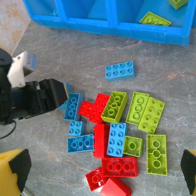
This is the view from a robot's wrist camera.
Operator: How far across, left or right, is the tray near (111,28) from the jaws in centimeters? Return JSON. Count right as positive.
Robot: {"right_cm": 1.4}
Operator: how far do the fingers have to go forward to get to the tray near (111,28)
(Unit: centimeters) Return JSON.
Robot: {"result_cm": 31.2}
